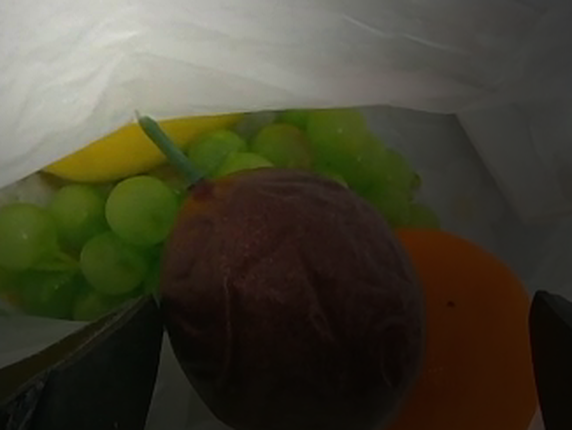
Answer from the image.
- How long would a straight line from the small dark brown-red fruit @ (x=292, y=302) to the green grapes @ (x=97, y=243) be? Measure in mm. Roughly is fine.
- 74 millimeters
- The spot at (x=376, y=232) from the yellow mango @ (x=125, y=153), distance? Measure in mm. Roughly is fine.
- 81 millimeters
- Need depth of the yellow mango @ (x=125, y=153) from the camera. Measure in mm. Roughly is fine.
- 190 millimeters
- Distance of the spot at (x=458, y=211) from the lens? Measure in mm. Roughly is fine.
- 266 millimeters
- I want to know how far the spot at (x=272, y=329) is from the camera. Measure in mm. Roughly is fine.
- 130 millimeters
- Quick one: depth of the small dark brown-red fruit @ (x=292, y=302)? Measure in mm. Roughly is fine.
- 130 millimeters
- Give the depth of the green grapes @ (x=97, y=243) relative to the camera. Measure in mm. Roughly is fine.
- 184 millimeters
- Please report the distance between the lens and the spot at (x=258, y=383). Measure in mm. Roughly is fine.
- 133 millimeters
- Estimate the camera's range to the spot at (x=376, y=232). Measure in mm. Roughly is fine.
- 142 millimeters
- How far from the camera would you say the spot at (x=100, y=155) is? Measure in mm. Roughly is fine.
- 188 millimeters
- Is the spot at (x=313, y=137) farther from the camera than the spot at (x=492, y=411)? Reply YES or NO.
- YES
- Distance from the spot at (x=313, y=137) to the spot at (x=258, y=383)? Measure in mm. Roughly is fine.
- 89 millimeters
